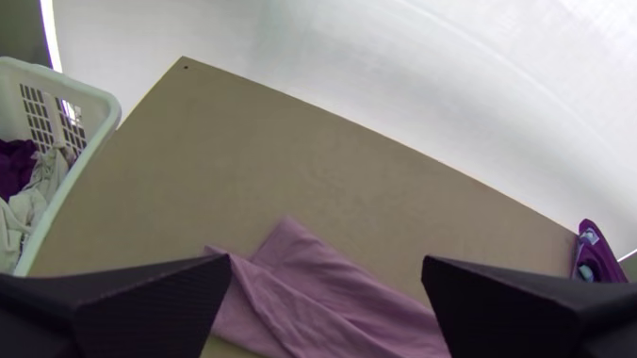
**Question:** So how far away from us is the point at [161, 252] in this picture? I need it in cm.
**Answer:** ~32.9 cm

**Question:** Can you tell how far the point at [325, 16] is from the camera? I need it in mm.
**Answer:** ~439 mm

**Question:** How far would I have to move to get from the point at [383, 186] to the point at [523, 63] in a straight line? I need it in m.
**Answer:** ~0.305 m

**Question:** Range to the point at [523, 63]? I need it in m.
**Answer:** ~0.417 m

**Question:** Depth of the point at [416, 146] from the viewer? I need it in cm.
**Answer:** ~59.8 cm

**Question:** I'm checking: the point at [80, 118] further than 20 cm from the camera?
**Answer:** yes

